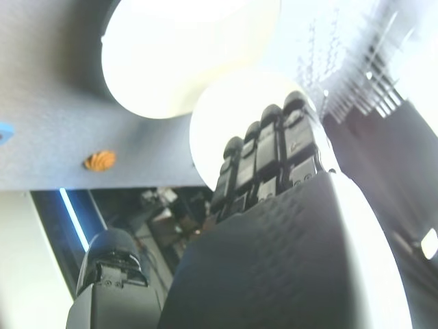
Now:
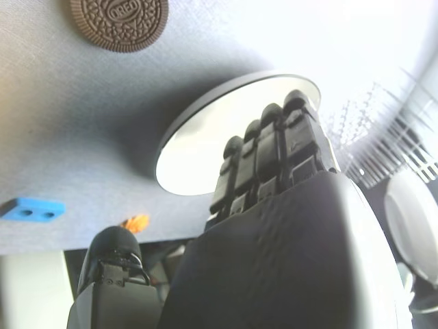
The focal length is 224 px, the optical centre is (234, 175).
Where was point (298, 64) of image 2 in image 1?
out of view
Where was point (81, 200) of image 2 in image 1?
[31, 123]
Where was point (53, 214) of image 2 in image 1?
[1, 137]
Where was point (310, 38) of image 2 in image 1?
out of view
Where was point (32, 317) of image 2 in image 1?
[12, 270]
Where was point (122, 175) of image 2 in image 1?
[72, 92]
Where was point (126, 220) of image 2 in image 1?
[91, 155]
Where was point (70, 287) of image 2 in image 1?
[48, 240]
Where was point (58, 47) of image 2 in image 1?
out of view
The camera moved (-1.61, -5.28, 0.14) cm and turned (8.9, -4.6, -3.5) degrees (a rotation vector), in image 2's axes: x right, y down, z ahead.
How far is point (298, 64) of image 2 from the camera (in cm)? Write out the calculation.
In image 1: out of view, so can't triangulate
Depth by eye ≈ 21.5 cm
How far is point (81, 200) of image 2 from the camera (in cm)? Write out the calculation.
In image 1: (31, 123)
Lens distortion: small
With the camera's turn undone = (31, 123) rotated by (-8.9, 4.6, 3.5) degrees = (68, 150)
Shift in y = 150 - 200 = -50 px
Pixels from centre = 150 - 175 = -25 px
Depth = (focal length × move down - pixels from centre × move ahead) / shift = (224 × (-5.28) - (-25) × 0.14) / (-50) = (-1182.72 - (-3.5)) / (-50) = -1179.22 / (-50) = 23.6 cm
